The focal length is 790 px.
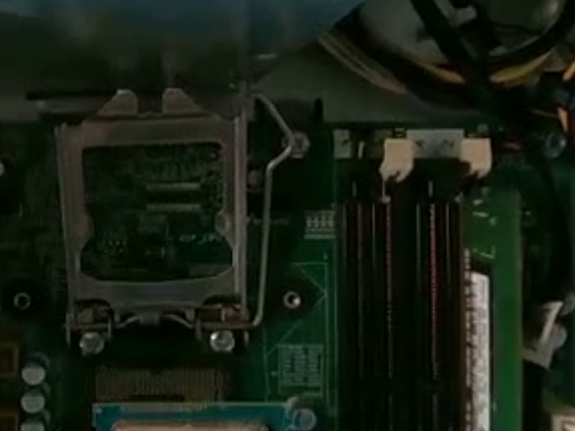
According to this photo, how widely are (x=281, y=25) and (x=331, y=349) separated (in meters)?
0.131

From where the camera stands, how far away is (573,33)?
24.5 centimetres

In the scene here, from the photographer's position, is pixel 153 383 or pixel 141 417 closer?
pixel 141 417

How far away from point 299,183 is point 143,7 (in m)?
0.128

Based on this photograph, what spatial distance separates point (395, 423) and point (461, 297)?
4.0cm

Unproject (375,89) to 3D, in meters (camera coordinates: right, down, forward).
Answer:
(0.025, -0.037, 0.239)

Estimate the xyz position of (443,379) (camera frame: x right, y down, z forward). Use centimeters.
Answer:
(4.1, 4.4, 23.1)

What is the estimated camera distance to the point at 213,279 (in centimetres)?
21.8

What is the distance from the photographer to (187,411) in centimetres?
15.6

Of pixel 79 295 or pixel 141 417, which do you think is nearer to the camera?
pixel 141 417

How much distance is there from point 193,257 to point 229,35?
104 millimetres

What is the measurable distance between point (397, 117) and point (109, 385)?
4.46 inches

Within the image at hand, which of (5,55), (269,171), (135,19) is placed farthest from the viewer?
(269,171)

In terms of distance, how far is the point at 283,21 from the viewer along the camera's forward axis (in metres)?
0.119

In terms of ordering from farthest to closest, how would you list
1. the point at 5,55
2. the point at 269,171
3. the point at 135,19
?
the point at 269,171, the point at 5,55, the point at 135,19

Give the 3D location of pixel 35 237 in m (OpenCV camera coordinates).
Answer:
(-0.070, 0.006, 0.215)

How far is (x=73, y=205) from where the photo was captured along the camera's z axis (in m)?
0.207

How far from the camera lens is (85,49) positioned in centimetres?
14.0

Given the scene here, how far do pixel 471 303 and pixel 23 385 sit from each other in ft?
0.404

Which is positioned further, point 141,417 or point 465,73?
point 465,73

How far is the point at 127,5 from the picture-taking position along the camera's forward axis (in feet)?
0.336

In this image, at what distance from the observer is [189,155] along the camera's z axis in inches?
8.76

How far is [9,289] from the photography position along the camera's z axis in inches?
8.40
